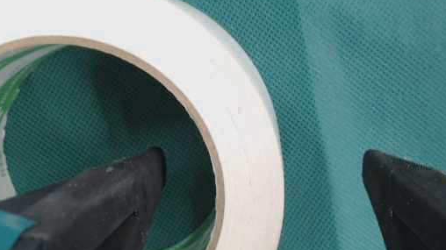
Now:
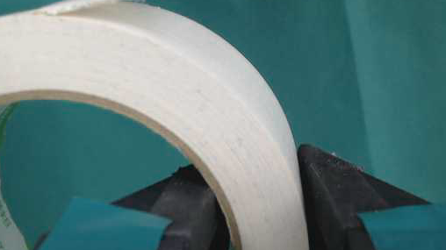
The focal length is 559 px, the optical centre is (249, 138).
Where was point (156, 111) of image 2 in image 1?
moved
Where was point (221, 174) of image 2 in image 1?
moved
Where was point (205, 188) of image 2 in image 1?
on the gripper
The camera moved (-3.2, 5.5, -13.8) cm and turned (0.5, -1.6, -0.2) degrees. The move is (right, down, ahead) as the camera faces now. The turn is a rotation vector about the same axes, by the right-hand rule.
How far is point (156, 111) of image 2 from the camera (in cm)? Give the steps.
Same point in image 1: it moved, so can't triangulate
Depth by eye ≈ 11.0 cm
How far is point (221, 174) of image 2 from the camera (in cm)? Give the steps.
Same point in image 1: it moved, so can't triangulate
Depth by eye ≈ 11.4 cm
